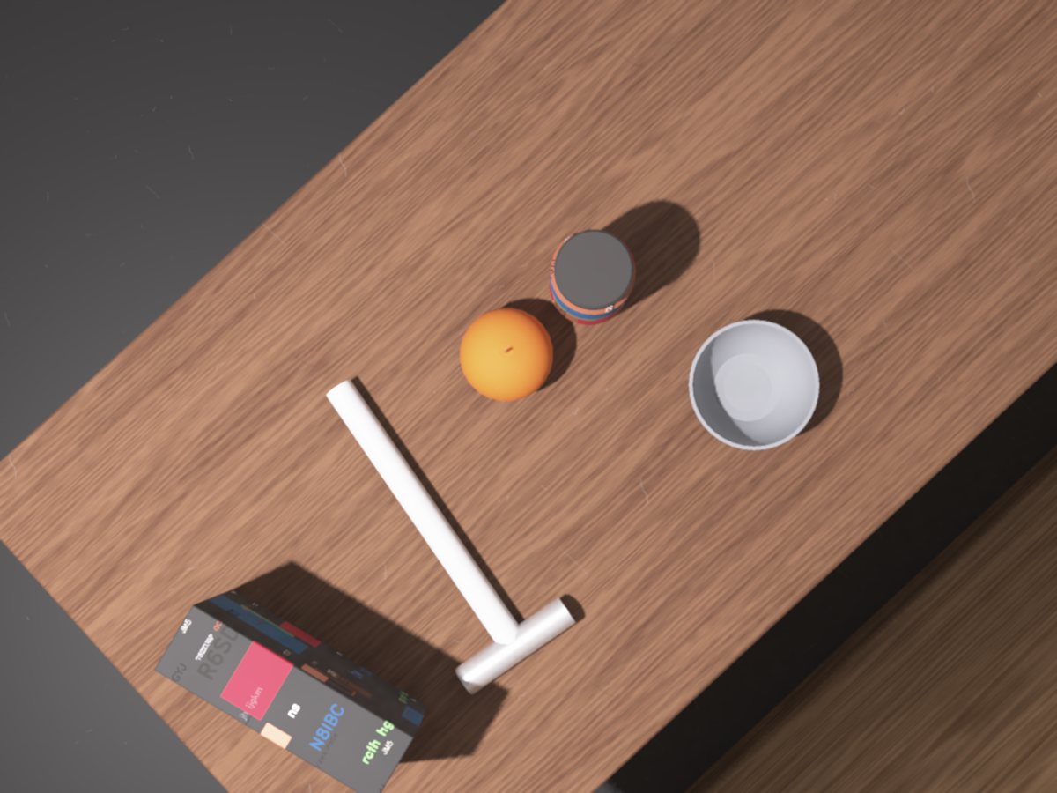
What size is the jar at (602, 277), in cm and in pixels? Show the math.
Real size ≈ 6.9 cm
Opposite edges: (550, 277), (635, 277)
Size in pixels = 635 − 550 = 85 px
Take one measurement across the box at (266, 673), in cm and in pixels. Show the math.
Real size ≈ 20.1 cm
Opposite edges: (182, 623), (403, 755)
Size in pixels = √((403 − 182)² + (755 − 623)²) = 257 px
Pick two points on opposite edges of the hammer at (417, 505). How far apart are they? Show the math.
Real size ≈ 28.7 cm
Opposite edges: (335, 387), (523, 658)
Size in pixels = √((523 − 335)² + (658 − 387)²) = 330 px
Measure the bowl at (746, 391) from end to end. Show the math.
Real size ≈ 11.1 cm
Opposite edges: (708, 430), (799, 339)
Size in pixels = √((799 − 708)² + (430 − 339)²) = 129 px
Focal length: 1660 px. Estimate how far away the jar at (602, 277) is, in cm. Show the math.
Distance = focal length × real size ÷ size in pixels = 1660 × 6.9 ÷ 85 = 134.8 cm
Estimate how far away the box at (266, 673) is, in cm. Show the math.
Distance = focal length × real size ÷ size in pixels = 1660 × 20.1 ÷ 257 = 129.8 cm
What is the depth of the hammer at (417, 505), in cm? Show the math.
Distance = focal length × real size ÷ size in pixels = 1660 × 28.7 ÷ 330 = 144.4 cm
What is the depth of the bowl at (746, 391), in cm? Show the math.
Distance = focal length × real size ÷ size in pixels = 1660 × 11.1 ÷ 129 = 142.8 cm
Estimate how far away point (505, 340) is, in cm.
139.6
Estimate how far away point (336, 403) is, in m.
1.446
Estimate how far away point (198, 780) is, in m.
2.283
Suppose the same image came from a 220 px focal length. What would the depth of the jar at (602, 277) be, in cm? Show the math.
Distance = focal length × real size ÷ size in pixels = 220 × 6.9 ÷ 85 = 17.9 cm
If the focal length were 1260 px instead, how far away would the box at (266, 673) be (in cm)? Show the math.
Distance = focal length × real size ÷ size in pixels = 1260 × 20.1 ÷ 257 = 98.5 cm
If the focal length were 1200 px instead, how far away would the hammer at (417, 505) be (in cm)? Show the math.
Distance = focal length × real size ÷ size in pixels = 1200 × 28.7 ÷ 330 = 104.4 cm
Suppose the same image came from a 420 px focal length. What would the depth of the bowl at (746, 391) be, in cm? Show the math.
Distance = focal length × real size ÷ size in pixels = 420 × 11.1 ÷ 129 = 36.1 cm
